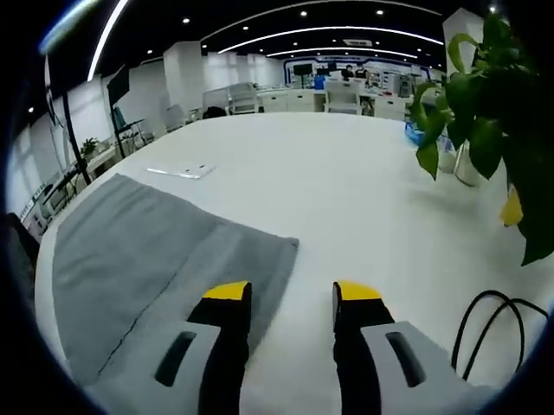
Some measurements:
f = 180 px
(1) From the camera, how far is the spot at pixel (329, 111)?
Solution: 84.5 inches
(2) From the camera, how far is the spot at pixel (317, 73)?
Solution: 175.2 inches
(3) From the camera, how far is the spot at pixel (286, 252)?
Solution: 6.5 inches
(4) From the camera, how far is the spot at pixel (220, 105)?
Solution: 94.3 inches
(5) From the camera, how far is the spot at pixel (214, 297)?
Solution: 3.3 inches
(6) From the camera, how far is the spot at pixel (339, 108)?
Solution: 81.2 inches
